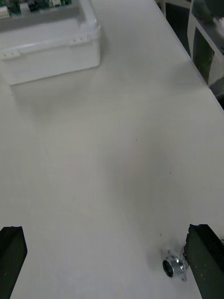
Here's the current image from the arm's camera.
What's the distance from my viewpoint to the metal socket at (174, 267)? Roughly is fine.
The metal socket at (174, 267) sits about 27 centimeters away.
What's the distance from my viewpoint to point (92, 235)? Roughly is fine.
Point (92, 235) sits about 31 centimeters away.
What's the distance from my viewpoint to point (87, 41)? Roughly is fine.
Point (87, 41) sits about 38 centimeters away.
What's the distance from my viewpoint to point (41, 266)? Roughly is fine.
Point (41, 266) sits about 29 centimeters away.
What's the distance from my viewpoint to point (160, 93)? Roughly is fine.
Point (160, 93) sits about 44 centimeters away.
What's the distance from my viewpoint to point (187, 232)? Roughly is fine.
Point (187, 232) sits about 31 centimeters away.
